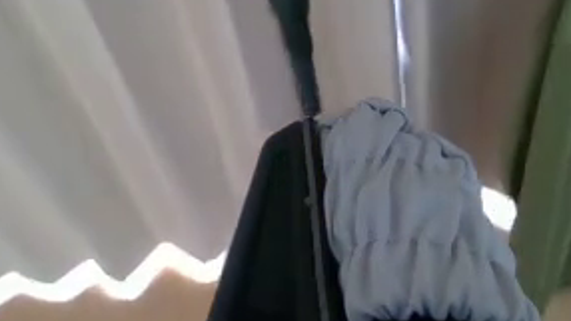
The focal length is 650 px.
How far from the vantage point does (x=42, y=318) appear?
4.173ft

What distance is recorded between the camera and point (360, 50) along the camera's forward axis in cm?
87.4

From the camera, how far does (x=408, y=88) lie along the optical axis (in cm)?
93.9

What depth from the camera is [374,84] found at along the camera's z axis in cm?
93.8

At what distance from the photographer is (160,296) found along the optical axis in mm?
1232
